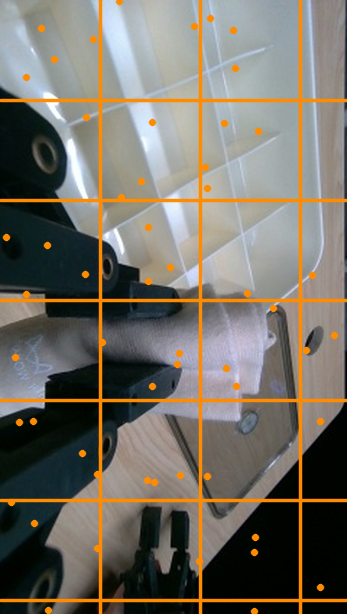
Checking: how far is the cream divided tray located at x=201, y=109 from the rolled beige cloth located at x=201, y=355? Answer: It's about 19.8 centimetres.
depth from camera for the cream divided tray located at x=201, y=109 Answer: 21.8 centimetres.
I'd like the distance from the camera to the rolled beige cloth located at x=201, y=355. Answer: Approximately 9.0 centimetres.
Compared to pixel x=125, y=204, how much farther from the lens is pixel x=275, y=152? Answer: Just about 3.8 centimetres.
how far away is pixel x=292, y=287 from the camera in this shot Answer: I'd estimate 27.5 centimetres.
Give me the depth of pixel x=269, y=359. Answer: I'd say 43.2 centimetres.
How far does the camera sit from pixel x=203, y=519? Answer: Its depth is about 46.0 centimetres.
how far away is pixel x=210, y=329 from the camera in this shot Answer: 8.9 centimetres, roughly.
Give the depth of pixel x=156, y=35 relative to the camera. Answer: I'd say 21.1 centimetres.
